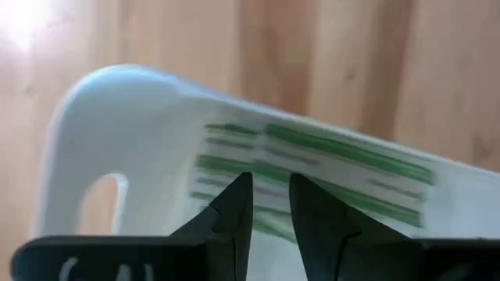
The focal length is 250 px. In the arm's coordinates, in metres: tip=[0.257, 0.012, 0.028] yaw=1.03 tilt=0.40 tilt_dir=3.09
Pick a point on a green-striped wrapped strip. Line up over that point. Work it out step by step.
Green-striped wrapped strip: pixel (312, 159)
Where the gripper would land: (278, 181)
Error right in the image ≈ 0.016 m
Error up in the image ≈ 0.011 m
Image right, in the arm's axes = (cos(yaw), sin(yaw)) = (cos(1.03), sin(1.03)) = (0.515, 0.857)
Image up, in the arm's axes = (-sin(yaw), cos(yaw)) = (-0.857, 0.515)
Move = error right × image right + error up × image up = 0.016 × (0.515, 0.857) + 0.011 × (-0.857, 0.515) = (-0.001, 0.019) m
Goal = tip + move = (0.257, 0.012) + (-0.001, 0.019) = (0.256, 0.031) m
Distance to move = √((-0.001)² + 0.019²) = 0.019 m
Lined up already (within 0.02 m)? 0.019 < 0.02, so yes
